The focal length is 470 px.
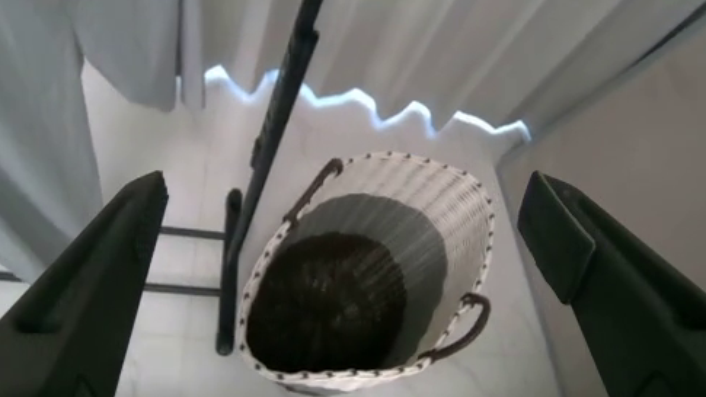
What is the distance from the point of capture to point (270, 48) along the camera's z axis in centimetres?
123.7

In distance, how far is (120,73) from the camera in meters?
0.603

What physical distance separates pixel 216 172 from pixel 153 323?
410 millimetres

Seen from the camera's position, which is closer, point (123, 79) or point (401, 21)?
point (123, 79)

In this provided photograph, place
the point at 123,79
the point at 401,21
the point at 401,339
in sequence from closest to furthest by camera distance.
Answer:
the point at 123,79
the point at 401,339
the point at 401,21

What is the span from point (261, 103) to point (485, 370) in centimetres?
93.1

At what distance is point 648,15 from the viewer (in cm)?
122.0

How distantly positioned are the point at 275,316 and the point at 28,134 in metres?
0.684

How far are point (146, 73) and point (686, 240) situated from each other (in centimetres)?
110.9

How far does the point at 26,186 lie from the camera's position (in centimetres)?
52.3

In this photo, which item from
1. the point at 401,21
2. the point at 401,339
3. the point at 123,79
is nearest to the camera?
the point at 123,79

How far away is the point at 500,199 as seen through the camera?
4.965 feet

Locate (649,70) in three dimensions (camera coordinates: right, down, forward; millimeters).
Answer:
(701, -305, 1177)

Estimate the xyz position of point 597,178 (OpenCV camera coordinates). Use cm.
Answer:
(62.1, -5.3, 126.1)

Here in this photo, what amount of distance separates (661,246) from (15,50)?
124.0 centimetres

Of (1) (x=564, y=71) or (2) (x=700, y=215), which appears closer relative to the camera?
(2) (x=700, y=215)

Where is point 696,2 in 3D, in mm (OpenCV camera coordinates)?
(795, -458, 1160)

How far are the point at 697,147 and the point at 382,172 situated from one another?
70.5cm

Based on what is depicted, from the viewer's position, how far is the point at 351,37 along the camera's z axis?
4.131 ft

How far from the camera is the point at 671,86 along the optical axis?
3.697ft

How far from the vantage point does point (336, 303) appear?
1127 millimetres

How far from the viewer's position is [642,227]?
1.139 m

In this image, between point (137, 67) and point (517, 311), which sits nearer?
point (137, 67)
